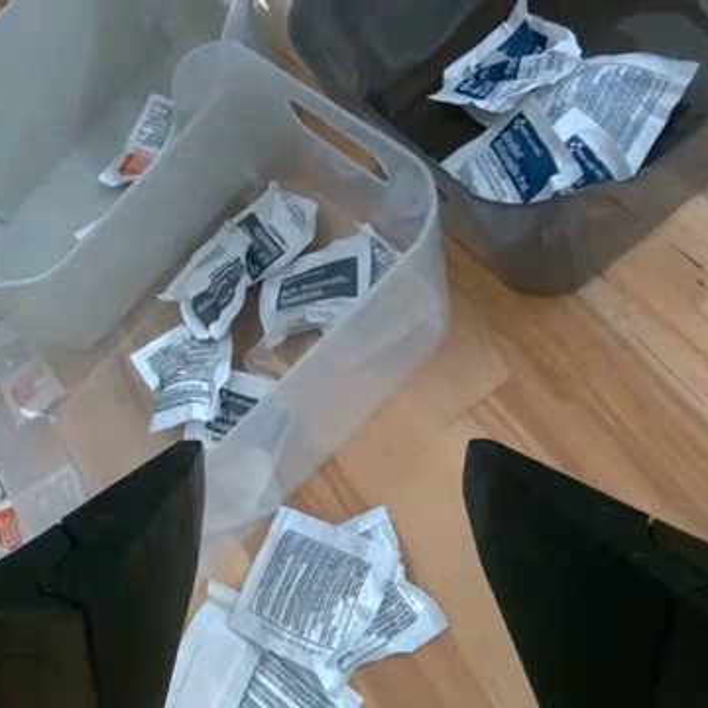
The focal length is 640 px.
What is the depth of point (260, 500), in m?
0.255
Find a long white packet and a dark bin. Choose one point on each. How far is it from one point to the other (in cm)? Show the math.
Long white packet: at (307, 602), depth ≈ 23.4 cm
Dark bin: at (378, 46), depth ≈ 28.6 cm
Gap in the image plane ≈ 23.2 cm
Depth gap = 28.6 - 23.4 = 5.2 cm
Total distance = sqrt(gap in the image plane^2 + depth gap^2) = sqrt(23.2^2 + 5.2^2) = 23.8 cm
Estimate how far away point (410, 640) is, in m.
0.222
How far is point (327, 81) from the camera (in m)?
0.225
